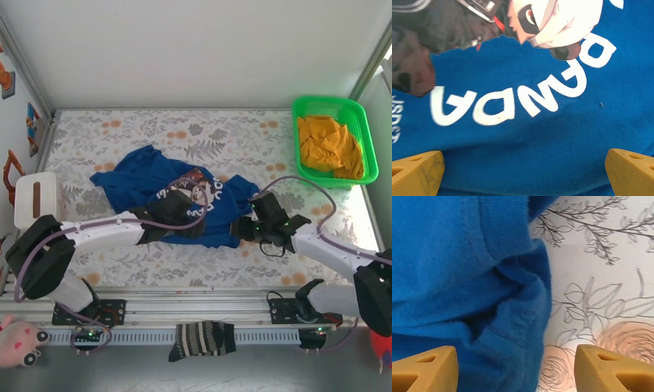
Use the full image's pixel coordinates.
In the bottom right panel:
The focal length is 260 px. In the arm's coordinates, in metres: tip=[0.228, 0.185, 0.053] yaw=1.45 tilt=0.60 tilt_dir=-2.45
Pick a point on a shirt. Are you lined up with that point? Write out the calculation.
Shirt: pixel (508, 325)
Where the gripper would land if it went straight down: (540, 338)
Offset right in the picture ≈ -0.009 m
Offset up in the picture ≈ 0.008 m
Picture right, in the arm's axes = (cos(yaw), sin(yaw)) = (cos(1.45), sin(1.45)) = (0.121, 0.993)
Picture up, in the arm's axes = (-sin(yaw), cos(yaw)) = (-0.993, 0.121)
Move = offset right × picture right + offset up × picture up = -0.009 × (0.121, 0.993) + 0.008 × (-0.993, 0.121) = (-0.009, -0.008) m
Target = tip + move = (0.228, 0.185) + (-0.009, -0.008) = (0.219, 0.177) m
Distance to move = √((-0.009)² + (-0.008)²) = 0.012 m
Lined up (within 0.02 m)? 0.012 < 0.02, so yes
